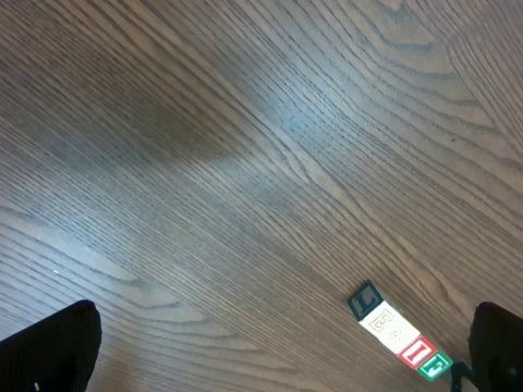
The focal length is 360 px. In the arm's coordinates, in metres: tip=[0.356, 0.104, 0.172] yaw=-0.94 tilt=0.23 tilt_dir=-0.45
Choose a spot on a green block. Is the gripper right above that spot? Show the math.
Green block: pixel (439, 363)
Spot straight below the gripper: (230, 160)
Error right in the image ≈ 0.189 m
Error up in the image ≈ -0.200 m
Image right, in the arm's axes = (cos(yaw), sin(yaw)) = (cos(-0.94), sin(-0.94)) = (0.590, -0.808)
Image up, in the arm's axes = (-sin(yaw), cos(yaw)) = (0.808, 0.590)
Move = error right × image right + error up × image up = 0.189 × (0.590, -0.808) + (-0.200) × (0.808, 0.590) = (-0.050, -0.271) m
Goal = tip + move = (0.356, 0.104) + (-0.050, -0.271) = (0.306, -0.167) m
Distance to move = √((-0.050)² + (-0.271)²) = 0.276 m
Lined up (within 0.02 m)? 0.276 ≥ 0.02, so no
